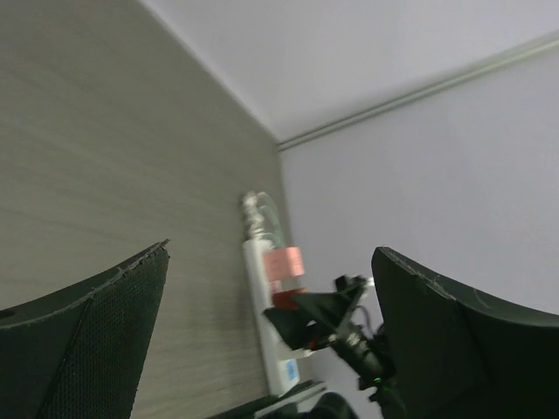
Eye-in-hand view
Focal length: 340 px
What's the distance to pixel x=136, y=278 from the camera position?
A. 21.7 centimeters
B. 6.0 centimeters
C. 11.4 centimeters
C. 11.4 centimeters
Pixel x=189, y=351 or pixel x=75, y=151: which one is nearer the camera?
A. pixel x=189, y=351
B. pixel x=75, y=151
B. pixel x=75, y=151
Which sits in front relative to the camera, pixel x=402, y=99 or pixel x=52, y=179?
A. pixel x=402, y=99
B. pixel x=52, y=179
B. pixel x=52, y=179
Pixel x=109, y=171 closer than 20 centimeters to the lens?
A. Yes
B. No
B. No
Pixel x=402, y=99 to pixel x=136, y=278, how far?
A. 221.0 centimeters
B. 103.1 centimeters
B. 103.1 centimeters
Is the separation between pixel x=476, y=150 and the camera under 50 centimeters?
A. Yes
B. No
B. No
